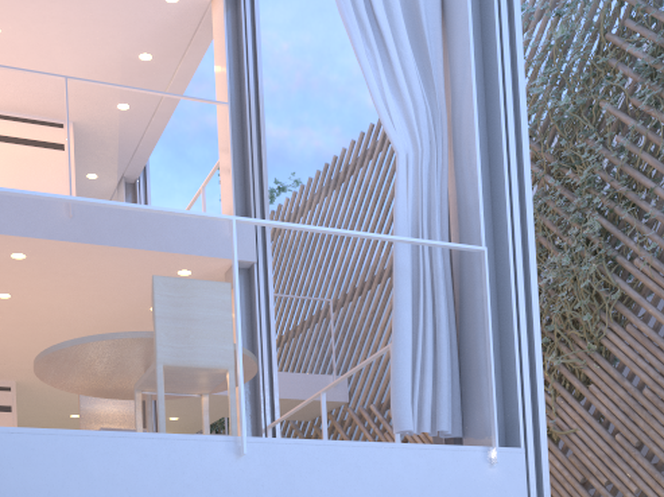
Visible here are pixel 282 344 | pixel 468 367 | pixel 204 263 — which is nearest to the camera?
pixel 468 367

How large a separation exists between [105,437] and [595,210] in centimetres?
339

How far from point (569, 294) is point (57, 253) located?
2.31 metres

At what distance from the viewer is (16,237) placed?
4418mm

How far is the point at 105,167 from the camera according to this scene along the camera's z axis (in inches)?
261

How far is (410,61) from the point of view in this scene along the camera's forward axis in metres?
3.16

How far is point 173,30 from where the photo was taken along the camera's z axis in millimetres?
5481

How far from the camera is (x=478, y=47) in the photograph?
322 centimetres

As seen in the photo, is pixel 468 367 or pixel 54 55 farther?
pixel 54 55

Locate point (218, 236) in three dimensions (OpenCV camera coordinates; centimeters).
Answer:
(-46, -3, 474)

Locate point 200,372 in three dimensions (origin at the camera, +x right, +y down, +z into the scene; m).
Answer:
(-0.31, 0.29, 2.70)

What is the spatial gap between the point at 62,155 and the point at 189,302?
3.55 metres

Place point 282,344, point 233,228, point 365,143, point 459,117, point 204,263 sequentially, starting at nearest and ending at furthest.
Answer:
1. point 233,228
2. point 459,117
3. point 204,263
4. point 365,143
5. point 282,344

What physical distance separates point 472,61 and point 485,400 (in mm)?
859

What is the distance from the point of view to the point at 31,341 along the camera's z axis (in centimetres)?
556

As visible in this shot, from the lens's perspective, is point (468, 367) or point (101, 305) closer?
point (468, 367)

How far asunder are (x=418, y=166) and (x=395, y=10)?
396 millimetres

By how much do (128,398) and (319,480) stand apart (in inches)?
40.8

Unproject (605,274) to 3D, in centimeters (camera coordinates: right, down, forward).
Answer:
(121, 12, 514)

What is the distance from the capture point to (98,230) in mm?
4548

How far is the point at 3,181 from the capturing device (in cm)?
589

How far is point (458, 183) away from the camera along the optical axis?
10.1 feet

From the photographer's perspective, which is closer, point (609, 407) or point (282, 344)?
point (609, 407)
